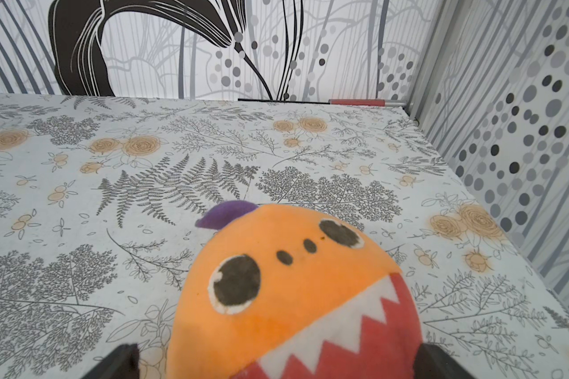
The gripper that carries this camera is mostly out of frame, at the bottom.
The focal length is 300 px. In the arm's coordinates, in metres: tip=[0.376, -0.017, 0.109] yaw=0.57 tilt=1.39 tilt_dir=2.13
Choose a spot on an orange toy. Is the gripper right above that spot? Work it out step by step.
Orange toy: pixel (270, 292)
Where the gripper would land: (277, 370)
Gap right in the picture ≈ -0.004 m
Gap up in the picture ≈ 0.024 m
Picture right, in the arm's axes = (cos(yaw), sin(yaw)) = (cos(0.57), sin(0.57)) = (0.842, 0.540)
Picture up, in the arm's axes = (-sin(yaw), cos(yaw)) = (-0.540, 0.842)
Move = gap right × picture right + gap up × picture up = -0.004 × (0.842, 0.540) + 0.024 × (-0.540, 0.842) = (-0.016, 0.018) m
New position = tip + move = (0.376, -0.017) + (-0.016, 0.018) = (0.360, 0.001) m
Length of the move = √((-0.016)² + 0.018²) = 0.024 m
Lined up (within 0.02 m)? 0.024 ≥ 0.02, so no
